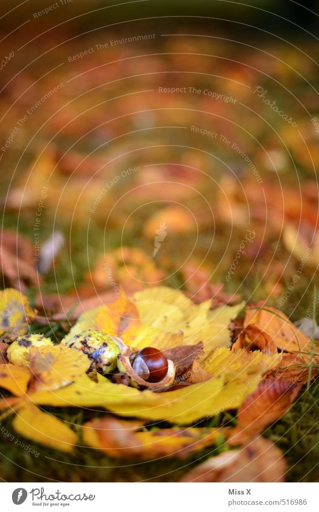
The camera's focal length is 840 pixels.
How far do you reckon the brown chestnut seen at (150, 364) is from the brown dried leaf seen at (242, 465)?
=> 10.5 centimeters.
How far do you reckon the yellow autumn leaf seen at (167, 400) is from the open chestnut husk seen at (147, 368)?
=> 3.3 centimeters.
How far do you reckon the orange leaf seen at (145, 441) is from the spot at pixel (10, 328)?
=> 17.0 centimeters.
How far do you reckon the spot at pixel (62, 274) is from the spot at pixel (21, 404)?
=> 22.8 centimeters.
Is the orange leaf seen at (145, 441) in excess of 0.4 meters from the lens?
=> Yes.
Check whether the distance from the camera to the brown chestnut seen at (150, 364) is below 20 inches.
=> No.
